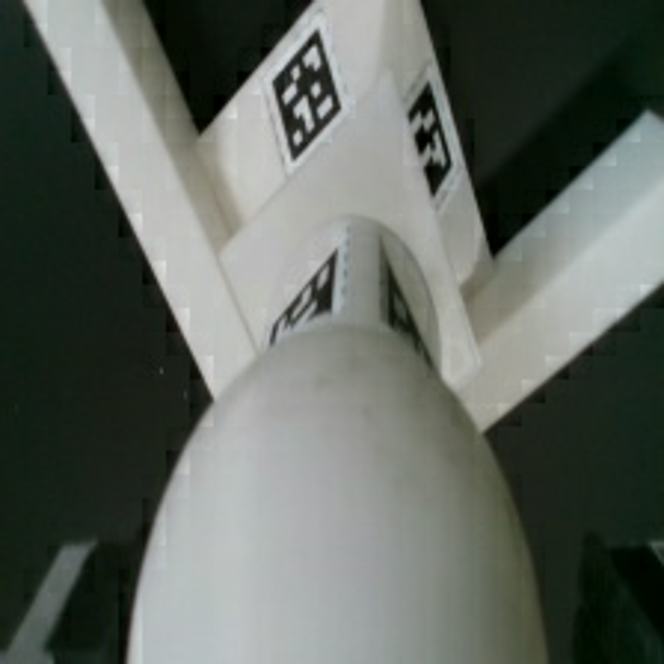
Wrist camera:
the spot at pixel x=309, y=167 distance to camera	12.6 centimetres.
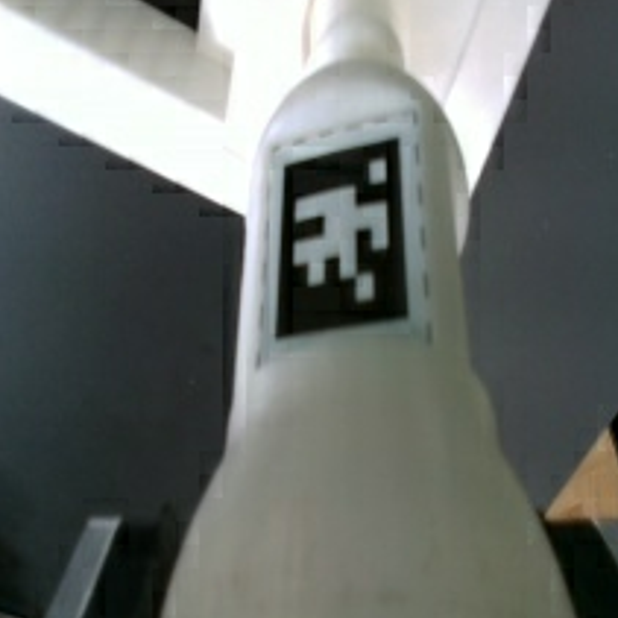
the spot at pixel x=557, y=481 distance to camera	29.2 centimetres.
